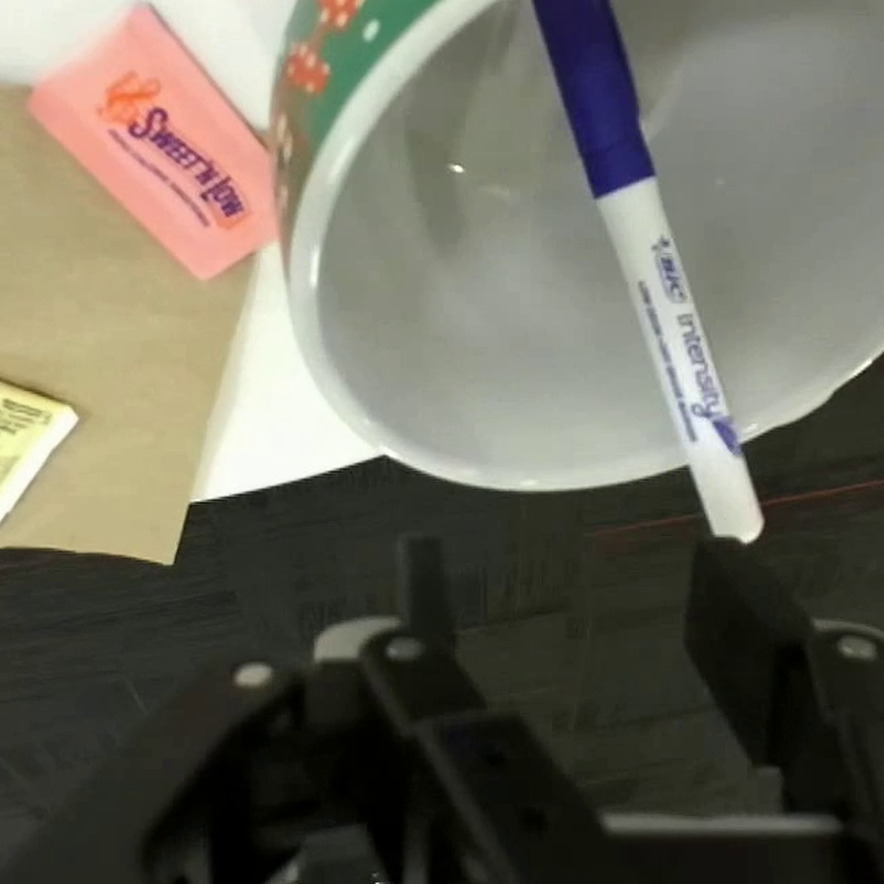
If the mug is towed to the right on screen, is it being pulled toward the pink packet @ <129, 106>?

No.

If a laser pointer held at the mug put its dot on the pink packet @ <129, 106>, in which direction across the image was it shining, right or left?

Left.

